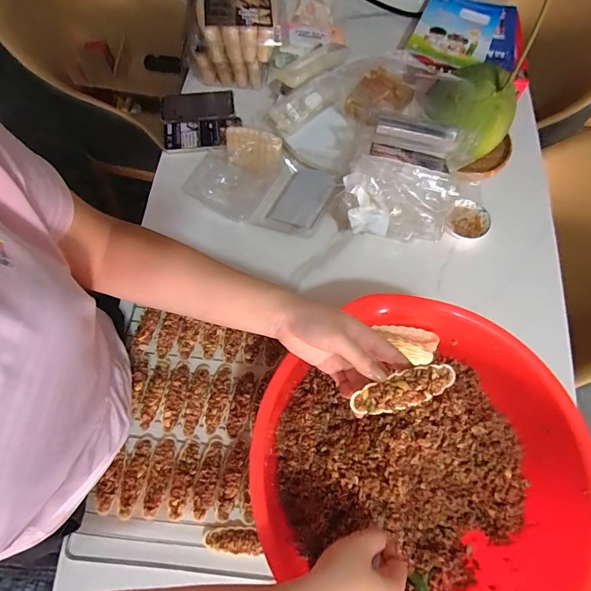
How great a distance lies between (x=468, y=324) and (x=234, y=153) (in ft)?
1.79

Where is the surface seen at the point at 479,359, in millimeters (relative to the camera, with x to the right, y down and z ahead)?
(254, 89, 522)

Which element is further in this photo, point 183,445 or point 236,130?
point 236,130

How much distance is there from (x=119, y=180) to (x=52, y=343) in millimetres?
1041

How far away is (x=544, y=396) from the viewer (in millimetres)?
459

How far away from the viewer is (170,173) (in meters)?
0.79

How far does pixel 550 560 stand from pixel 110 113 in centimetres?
124.0

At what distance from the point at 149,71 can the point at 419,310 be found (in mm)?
1325

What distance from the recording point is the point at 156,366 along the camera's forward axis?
61.6 centimetres

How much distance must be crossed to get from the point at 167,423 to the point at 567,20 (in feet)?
4.65

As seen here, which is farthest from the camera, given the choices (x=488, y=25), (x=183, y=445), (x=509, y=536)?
(x=488, y=25)

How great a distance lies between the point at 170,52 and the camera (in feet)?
4.23

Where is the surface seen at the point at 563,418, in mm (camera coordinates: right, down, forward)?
(317, 146, 445)

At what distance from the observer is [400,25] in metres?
1.03

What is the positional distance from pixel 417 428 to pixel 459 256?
40.8 cm

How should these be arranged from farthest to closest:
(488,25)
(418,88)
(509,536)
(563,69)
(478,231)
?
(563,69) > (488,25) > (418,88) > (478,231) > (509,536)

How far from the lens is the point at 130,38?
4.124 feet

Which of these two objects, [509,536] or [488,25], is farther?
[488,25]

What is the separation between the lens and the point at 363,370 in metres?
0.36

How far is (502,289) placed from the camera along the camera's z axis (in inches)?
29.09

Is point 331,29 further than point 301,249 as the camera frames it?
Yes

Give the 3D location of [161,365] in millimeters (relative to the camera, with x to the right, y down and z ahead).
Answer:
(-217, 114, 612)

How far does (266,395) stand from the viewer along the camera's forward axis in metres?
0.46
